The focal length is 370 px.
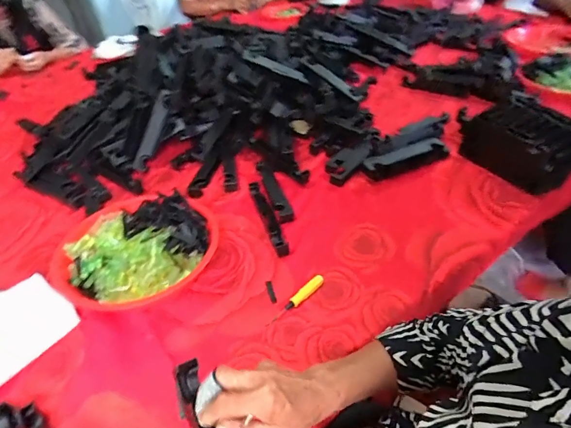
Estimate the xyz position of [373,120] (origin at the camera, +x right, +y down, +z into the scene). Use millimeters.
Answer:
(236, -252, 1001)

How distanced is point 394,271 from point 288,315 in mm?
196

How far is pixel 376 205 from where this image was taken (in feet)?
2.428

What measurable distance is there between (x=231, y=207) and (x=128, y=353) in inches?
13.66

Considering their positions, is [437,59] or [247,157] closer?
[247,157]

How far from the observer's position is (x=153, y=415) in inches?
18.38

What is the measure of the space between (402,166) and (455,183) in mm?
113

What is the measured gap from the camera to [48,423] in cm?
46.7

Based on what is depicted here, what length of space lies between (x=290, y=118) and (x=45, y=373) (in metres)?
0.727

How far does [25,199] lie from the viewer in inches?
33.36

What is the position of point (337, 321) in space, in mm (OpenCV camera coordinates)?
(80, 165, 570)

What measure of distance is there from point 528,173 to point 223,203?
2.004ft

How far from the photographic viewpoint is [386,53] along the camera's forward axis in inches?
51.34

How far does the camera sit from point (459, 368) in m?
0.411

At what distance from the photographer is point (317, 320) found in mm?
574

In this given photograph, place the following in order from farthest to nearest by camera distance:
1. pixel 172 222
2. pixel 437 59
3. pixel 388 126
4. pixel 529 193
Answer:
pixel 437 59, pixel 388 126, pixel 529 193, pixel 172 222

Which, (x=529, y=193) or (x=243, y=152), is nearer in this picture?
(x=529, y=193)

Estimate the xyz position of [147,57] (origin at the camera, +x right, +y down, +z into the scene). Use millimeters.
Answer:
(-343, -388, 927)

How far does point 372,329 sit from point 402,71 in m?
0.936

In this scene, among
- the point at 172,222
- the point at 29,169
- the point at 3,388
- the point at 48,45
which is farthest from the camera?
the point at 48,45

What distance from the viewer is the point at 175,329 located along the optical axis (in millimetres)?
551

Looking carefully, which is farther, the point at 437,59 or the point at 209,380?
the point at 437,59

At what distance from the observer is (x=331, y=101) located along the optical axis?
946 mm
